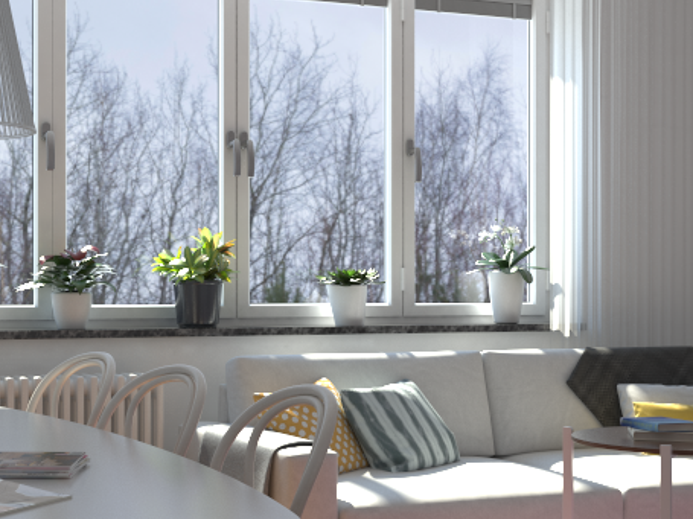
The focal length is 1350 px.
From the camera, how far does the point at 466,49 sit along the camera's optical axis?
5.94 m

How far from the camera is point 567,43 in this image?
5.76 m

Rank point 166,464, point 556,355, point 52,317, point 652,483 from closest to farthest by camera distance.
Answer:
point 166,464 → point 652,483 → point 52,317 → point 556,355

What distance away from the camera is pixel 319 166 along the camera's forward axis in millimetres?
5603

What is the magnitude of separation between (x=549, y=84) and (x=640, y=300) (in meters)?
1.03

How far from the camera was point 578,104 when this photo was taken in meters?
5.78

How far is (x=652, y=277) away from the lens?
5990 mm

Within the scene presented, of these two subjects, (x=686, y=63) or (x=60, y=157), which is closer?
(x=60, y=157)

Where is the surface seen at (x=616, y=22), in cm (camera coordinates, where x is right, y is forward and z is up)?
(114, 589, 101)

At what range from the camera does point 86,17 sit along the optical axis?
5153mm

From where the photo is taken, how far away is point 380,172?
5.74m

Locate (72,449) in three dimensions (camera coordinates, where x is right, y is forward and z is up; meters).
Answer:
(-0.54, 2.61, -0.37)

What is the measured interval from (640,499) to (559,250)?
146cm

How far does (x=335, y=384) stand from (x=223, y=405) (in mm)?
417

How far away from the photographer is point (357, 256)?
5.68 m

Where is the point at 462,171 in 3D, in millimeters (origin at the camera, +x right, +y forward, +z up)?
(495, 5920, 381)

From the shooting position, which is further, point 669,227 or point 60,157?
point 669,227

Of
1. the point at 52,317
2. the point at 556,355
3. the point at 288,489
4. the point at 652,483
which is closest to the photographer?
the point at 288,489

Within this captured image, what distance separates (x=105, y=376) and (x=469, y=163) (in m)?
2.91

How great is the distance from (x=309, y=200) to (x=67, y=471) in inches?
135

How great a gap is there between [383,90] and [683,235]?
1.46m

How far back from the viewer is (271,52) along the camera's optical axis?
5.51 meters

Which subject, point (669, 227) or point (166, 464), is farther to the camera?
point (669, 227)
